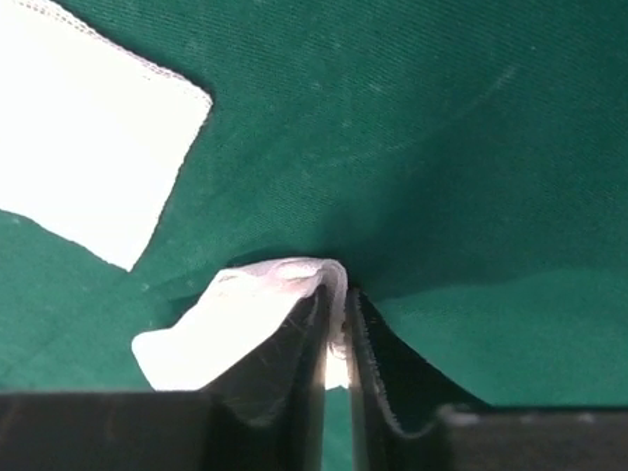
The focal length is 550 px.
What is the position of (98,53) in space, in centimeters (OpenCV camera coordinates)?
(-4.1, -3.5, 10.7)

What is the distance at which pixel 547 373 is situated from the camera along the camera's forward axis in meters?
0.156

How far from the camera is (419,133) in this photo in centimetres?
10.6

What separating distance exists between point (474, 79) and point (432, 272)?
0.175 ft

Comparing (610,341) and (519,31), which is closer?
(519,31)

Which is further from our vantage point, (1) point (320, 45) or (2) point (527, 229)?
(2) point (527, 229)

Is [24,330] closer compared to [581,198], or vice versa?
[581,198]

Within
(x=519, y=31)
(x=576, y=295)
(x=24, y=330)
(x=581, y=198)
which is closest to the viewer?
(x=519, y=31)

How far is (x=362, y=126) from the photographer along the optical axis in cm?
10.7

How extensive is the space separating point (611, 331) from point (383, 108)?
0.086 m

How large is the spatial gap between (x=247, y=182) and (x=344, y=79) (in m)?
0.036

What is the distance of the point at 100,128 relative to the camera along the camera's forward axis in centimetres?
12.1

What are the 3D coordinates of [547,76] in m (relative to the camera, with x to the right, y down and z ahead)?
(0.040, -0.027, 0.092)

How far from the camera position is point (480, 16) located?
3.42 inches

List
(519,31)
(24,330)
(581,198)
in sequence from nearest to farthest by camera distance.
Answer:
(519,31)
(581,198)
(24,330)

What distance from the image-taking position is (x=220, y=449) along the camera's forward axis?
1.66 inches

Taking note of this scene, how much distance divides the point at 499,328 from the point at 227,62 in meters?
0.097

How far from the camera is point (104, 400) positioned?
35 millimetres

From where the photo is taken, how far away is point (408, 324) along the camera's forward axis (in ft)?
0.497

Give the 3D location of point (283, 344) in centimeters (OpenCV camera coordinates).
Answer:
(-0.5, 2.0, 10.2)

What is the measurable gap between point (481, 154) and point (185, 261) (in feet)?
0.275

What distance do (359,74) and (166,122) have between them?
4.3 centimetres

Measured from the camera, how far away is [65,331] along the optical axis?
193 mm
